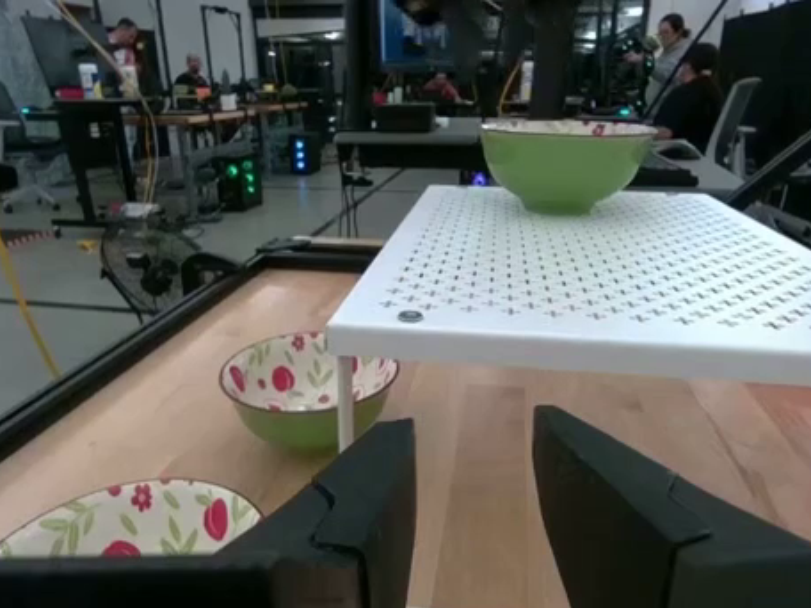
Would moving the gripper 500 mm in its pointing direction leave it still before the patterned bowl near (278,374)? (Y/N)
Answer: N
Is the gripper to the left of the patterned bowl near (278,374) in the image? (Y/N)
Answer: N
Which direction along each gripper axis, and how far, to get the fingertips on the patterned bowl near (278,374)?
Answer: 114 mm left, 127 mm down, 298 mm forward
